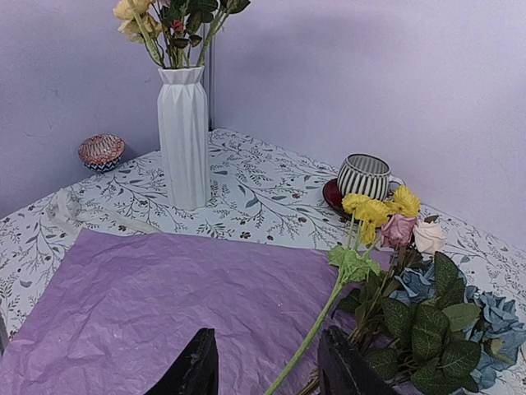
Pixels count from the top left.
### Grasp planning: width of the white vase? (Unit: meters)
around 0.075m

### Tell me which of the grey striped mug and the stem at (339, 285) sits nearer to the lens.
the stem

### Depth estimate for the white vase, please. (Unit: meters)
around 0.380m

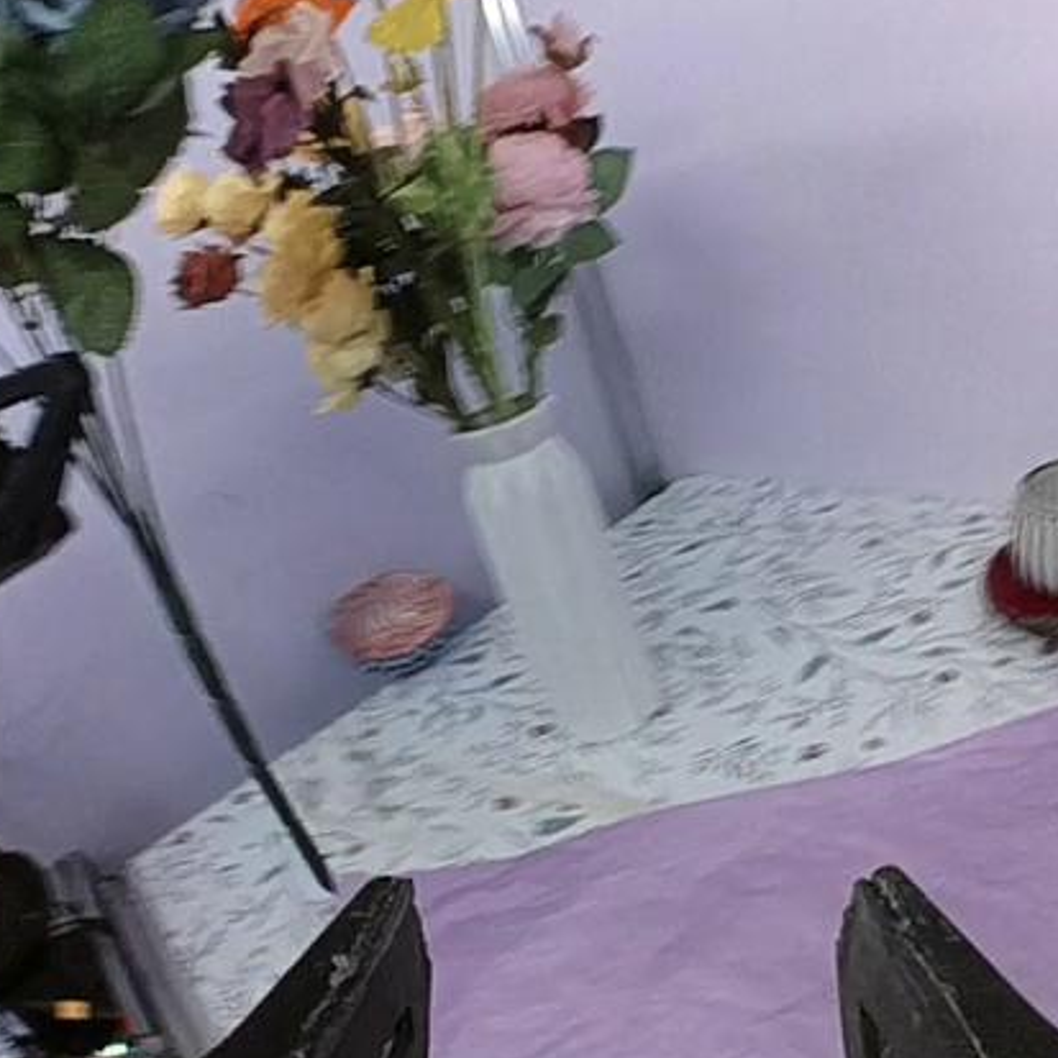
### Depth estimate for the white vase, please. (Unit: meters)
around 0.523m

